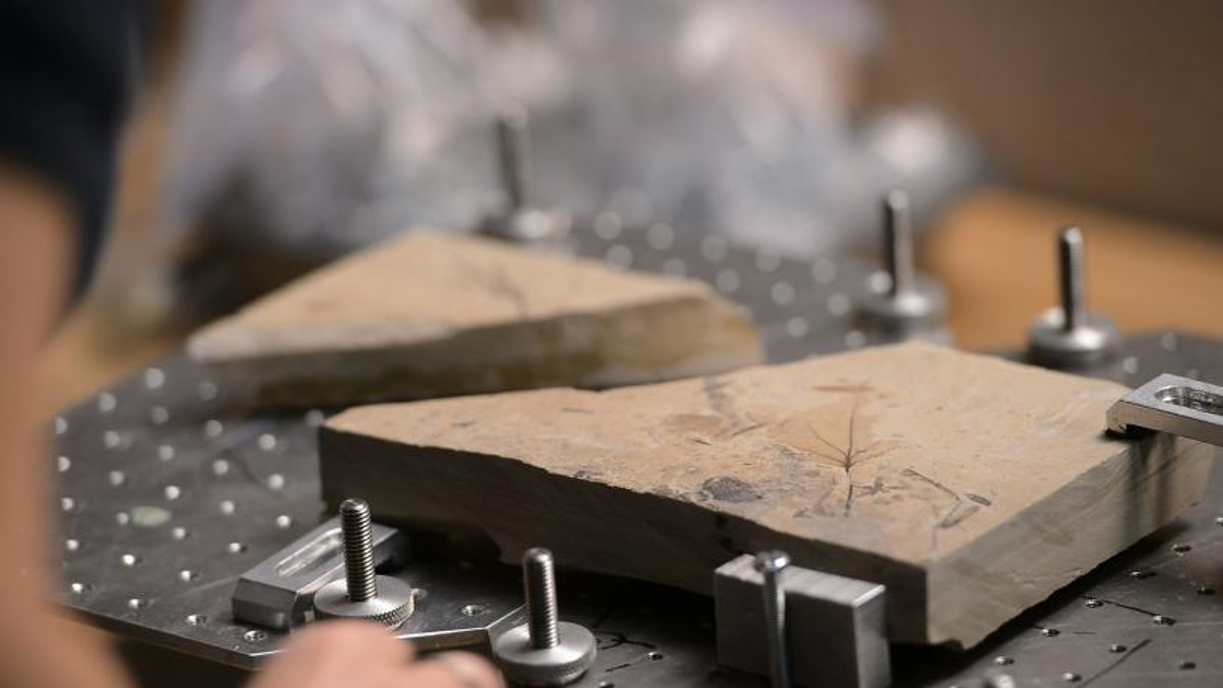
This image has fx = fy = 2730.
Determine the length of the small screw head located at <368, 608>. Measure in centimetres. I'd put the small screw head located at <368, 608> at 2.3 centimetres.
Estimate the actual length of the beige stone slab located at <791, 477>. Measure in centimetres. It measures roughly 20.0 centimetres.
Before the grasp: does the knurled thumb screw located at <363, 578> fit within a 4 centimetres grip aperture? (Y/N) Y
Which is nearer to the camera, would you say: the beige stone slab located at <791, 477> or the threaded screw shaft located at <898, 241>? The closer one is the beige stone slab.
